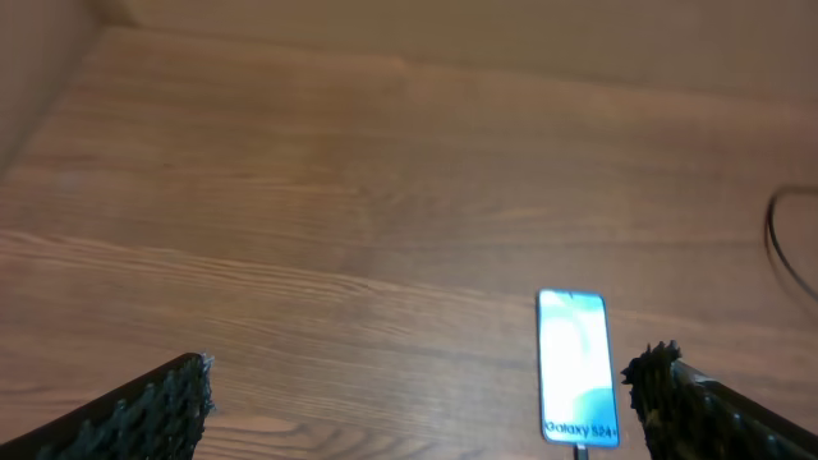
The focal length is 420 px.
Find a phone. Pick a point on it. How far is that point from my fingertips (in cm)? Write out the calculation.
Where the fingertips would meet: at (405, 377), depth ≈ 9.5 cm
Phone: at (578, 395), depth ≈ 42.9 cm
Ahead = object depth - fingertip depth = 42.9 - 9.5 = 33.4 cm
Right of the fingertips ≈ 17.6 cm
Down from the fingertips ≈ 13.7 cm
Total distance = √(ahead² + right² + down²) = √(33.4² + 17.6² + 13.7²) = 40.2 cm
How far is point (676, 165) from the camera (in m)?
0.571
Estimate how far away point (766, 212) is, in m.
0.540
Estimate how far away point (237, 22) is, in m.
0.641
